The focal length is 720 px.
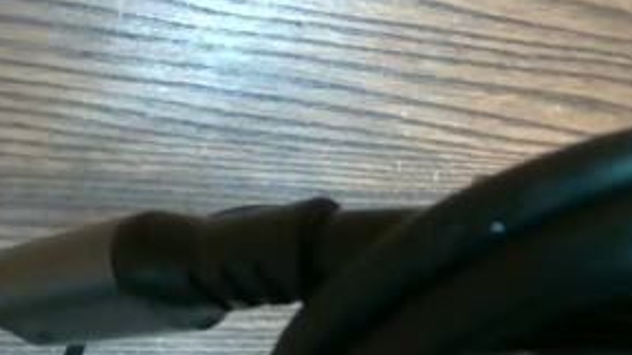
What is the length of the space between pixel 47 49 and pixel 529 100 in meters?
0.143

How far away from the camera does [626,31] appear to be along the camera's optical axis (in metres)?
0.236

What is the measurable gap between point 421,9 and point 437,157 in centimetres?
4.4

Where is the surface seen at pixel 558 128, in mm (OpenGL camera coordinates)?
(79, 16, -232)

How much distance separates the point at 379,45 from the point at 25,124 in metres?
0.099

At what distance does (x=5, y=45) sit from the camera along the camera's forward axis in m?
0.179

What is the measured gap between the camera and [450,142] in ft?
0.721

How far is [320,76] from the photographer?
205 millimetres

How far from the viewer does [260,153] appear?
20.2 cm

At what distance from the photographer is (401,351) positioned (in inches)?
2.52

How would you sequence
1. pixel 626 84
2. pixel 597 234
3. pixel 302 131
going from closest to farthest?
pixel 597 234
pixel 302 131
pixel 626 84

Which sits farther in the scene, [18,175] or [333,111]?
[333,111]

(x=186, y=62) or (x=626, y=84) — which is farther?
(x=626, y=84)

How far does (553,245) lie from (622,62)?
19.8cm

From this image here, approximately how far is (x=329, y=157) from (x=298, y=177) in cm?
1.1

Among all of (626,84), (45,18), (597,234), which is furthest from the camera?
(626,84)

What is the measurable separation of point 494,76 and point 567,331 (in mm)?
169

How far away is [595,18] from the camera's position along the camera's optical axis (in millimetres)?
232

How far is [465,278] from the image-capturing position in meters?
0.064

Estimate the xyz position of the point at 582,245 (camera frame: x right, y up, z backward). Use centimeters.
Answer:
(2.3, -0.6, -6.1)

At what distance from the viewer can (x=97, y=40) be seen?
0.185m

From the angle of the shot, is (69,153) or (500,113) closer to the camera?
(69,153)

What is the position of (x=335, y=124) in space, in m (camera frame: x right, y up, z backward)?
(0.006, 0.015, -0.208)
